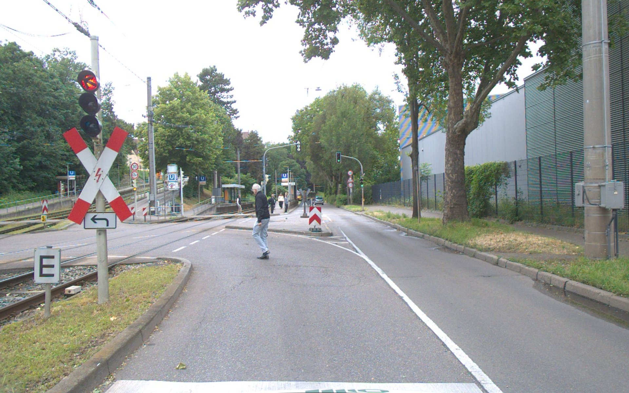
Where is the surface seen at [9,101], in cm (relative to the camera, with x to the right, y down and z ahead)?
(-3726, -1053, 6358)

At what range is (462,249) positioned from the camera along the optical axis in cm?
1579

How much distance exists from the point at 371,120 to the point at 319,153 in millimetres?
9050

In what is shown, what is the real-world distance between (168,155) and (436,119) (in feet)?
124

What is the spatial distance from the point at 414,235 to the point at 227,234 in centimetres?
797

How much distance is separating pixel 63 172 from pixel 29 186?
18.9ft

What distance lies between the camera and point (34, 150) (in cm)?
6260

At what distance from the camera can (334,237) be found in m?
20.2

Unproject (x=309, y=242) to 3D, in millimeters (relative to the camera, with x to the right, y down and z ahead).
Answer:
(-344, 1589, 17871)

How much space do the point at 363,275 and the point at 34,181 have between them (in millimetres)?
70285

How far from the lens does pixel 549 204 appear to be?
23060mm

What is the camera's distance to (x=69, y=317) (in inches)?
252

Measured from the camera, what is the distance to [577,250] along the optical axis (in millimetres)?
12727

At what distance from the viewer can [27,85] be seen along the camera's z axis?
64790 millimetres

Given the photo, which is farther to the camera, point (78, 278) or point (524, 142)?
point (524, 142)

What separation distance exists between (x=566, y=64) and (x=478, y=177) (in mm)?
12704

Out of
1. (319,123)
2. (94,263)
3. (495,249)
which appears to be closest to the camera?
(94,263)

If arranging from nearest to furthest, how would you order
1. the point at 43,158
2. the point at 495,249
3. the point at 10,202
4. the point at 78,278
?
the point at 78,278 < the point at 495,249 < the point at 10,202 < the point at 43,158

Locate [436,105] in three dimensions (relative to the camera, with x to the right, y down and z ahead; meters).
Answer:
(5.86, -4.20, 26.57)

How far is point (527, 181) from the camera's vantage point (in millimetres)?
22204

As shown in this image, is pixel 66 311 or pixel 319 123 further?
pixel 319 123

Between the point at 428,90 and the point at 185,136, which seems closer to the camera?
the point at 428,90

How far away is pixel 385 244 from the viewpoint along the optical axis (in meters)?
17.6
